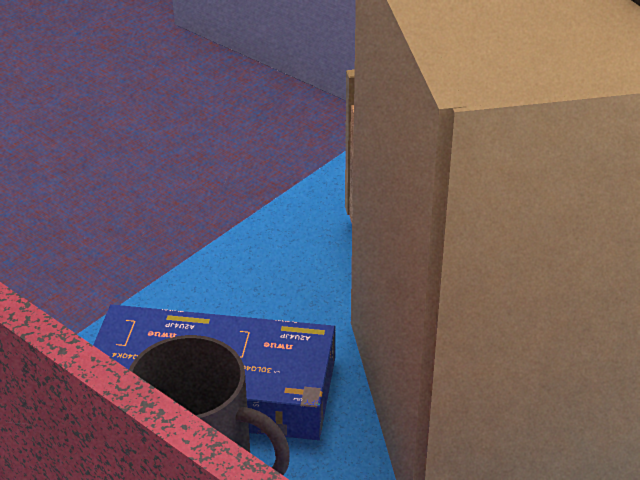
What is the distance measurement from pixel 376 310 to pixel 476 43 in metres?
0.257

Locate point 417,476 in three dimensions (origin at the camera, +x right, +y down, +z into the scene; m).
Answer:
(0.065, 0.159, 0.768)

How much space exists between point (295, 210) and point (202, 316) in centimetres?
20.4

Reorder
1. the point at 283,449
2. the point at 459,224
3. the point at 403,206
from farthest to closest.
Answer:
the point at 283,449 → the point at 403,206 → the point at 459,224

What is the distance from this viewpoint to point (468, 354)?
69.7cm

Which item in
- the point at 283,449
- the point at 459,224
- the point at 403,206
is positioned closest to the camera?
the point at 459,224

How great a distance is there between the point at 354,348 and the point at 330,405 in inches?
2.61

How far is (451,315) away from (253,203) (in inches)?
57.63

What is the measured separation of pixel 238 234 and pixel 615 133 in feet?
1.662

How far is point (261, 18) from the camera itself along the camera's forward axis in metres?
2.437

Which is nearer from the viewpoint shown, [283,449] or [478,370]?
[478,370]

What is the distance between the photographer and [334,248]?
1041mm

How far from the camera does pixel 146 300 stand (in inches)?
38.87

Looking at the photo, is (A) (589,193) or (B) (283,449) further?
(B) (283,449)

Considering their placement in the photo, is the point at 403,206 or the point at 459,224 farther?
the point at 403,206

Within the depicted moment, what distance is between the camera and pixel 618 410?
756 millimetres

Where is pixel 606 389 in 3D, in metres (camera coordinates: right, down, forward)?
(0.185, 0.097, 0.740)

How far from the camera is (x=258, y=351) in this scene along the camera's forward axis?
0.884 metres

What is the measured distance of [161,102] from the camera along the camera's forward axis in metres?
2.393

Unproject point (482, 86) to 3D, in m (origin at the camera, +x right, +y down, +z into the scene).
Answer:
(0.086, -0.081, 0.603)

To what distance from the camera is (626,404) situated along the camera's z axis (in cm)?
75.3

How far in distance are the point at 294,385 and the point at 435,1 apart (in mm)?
319

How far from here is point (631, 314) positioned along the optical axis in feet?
2.298
